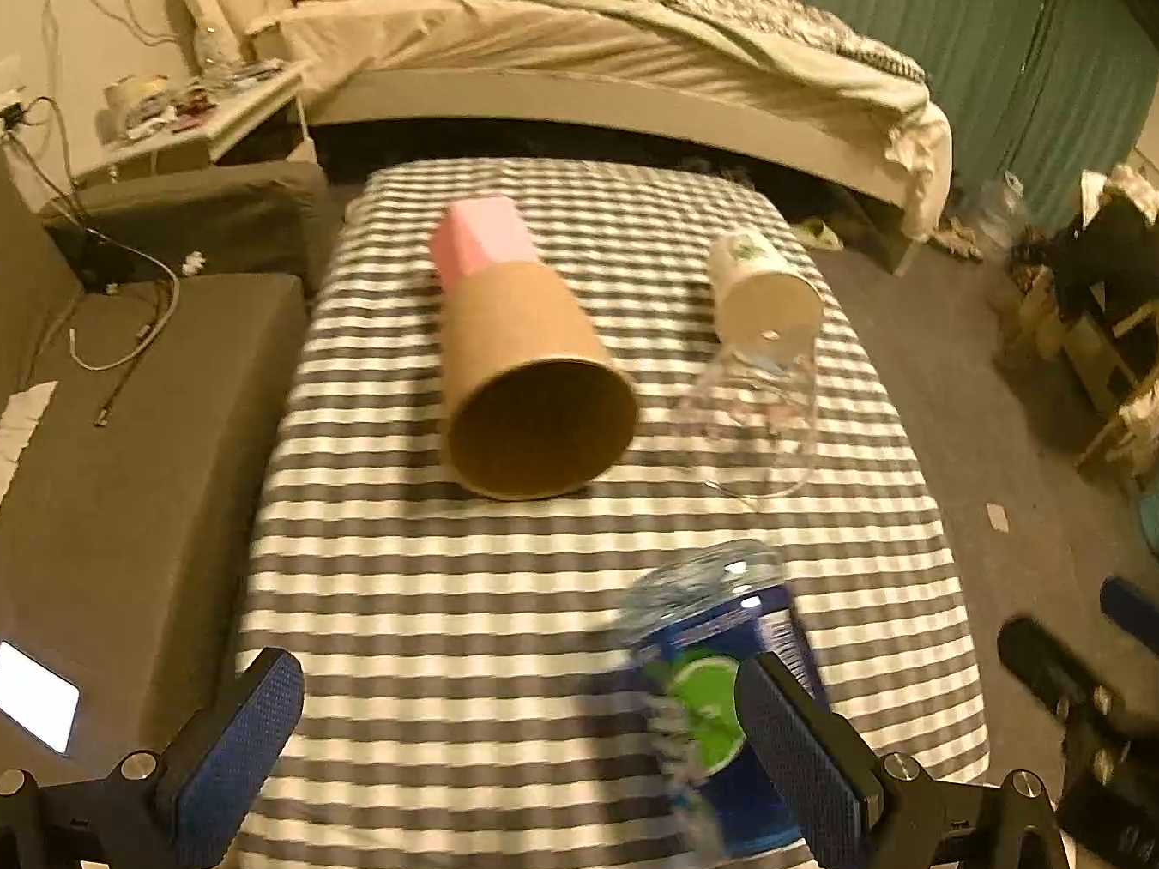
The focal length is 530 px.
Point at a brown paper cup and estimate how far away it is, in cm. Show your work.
Pixel: (539, 407)
Edge pixels: (538, 263), (541, 496)
Size in the image = √((541 - 538)² + (496 - 263)²) = 233 px
Physical size ≈ 11.4 cm
Distance = focal length · physical size / size in the image = 530 · 11.4 / 233 = 25.9 cm
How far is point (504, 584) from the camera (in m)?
0.23
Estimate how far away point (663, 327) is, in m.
0.32
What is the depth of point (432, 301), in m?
0.32
